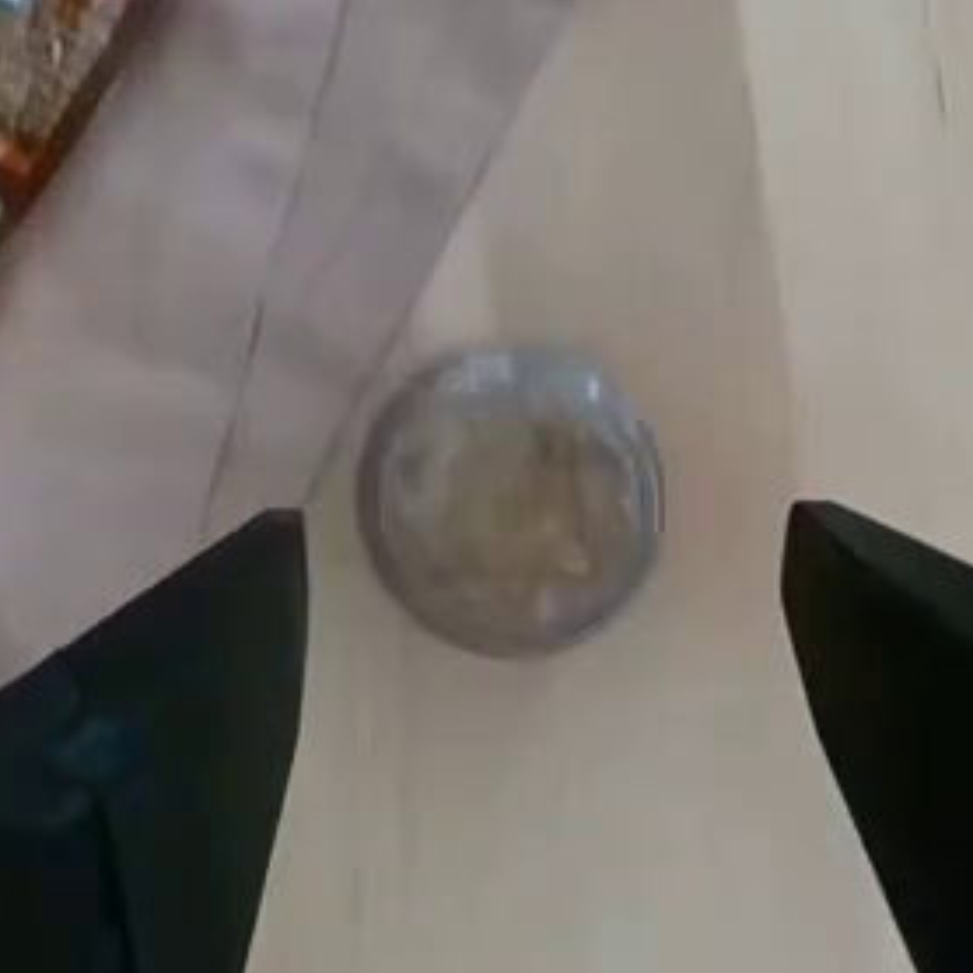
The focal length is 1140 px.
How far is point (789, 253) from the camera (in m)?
0.191
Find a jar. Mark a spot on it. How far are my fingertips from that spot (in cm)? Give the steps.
Where the fingertips would meet: at (543, 570), depth ~ 10.9 cm
Jar: at (505, 498), depth ~ 13.8 cm
Ahead = object depth - fingertip depth = 13.8 - 10.9 = 2.9 cm
Right of the fingertips ~ -0.2 cm
Down from the fingertips ~ -0.4 cm
Distance = sqrt(ahead**2 + right**2 + down**2) = sqrt(2.9**2 + (-0.2)**2 + (-0.4)**2) = 2.9 cm
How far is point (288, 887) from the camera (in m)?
0.195
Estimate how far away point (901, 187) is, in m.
0.190
